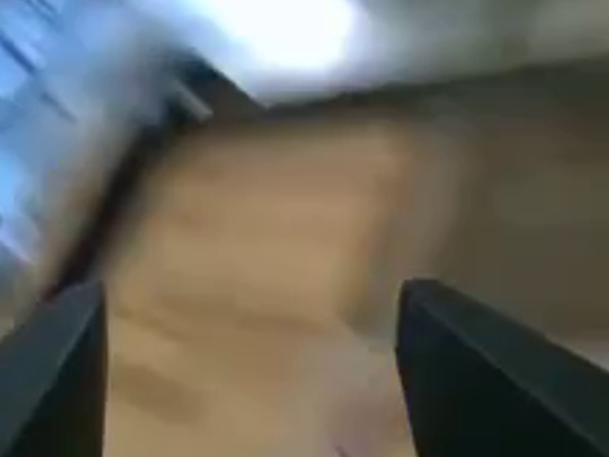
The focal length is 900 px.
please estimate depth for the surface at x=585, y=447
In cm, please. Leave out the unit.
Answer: 7.1
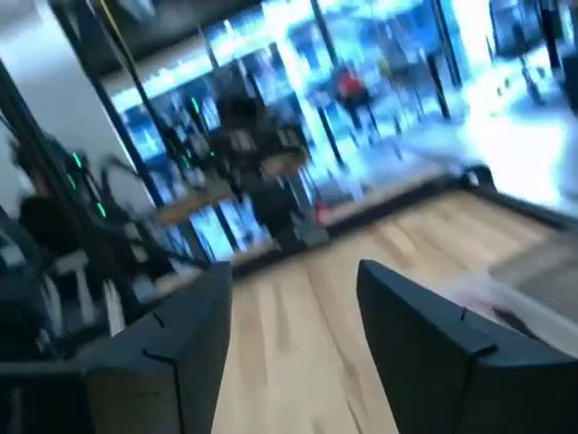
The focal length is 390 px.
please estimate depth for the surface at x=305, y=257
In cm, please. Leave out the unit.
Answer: 79.3
